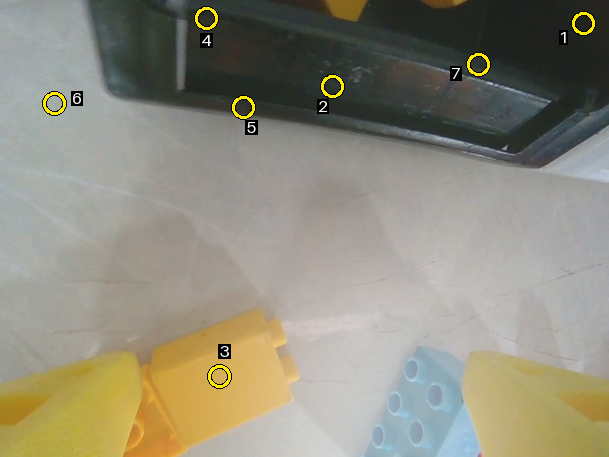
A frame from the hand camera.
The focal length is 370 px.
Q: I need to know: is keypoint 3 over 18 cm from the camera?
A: no
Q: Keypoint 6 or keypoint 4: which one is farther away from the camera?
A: My answer is keypoint 6.
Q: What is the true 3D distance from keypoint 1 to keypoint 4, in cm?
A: I'd say 8.9 cm.
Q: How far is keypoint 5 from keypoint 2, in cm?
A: Around 2.0 cm.
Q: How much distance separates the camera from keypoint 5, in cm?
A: It's roughly 8.3 cm from the lens.
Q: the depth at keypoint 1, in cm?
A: Estimated at 8.9 cm.
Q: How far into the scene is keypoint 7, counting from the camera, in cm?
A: Depth: 8.4 cm.
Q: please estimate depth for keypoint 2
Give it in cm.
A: That's 8.1 cm.
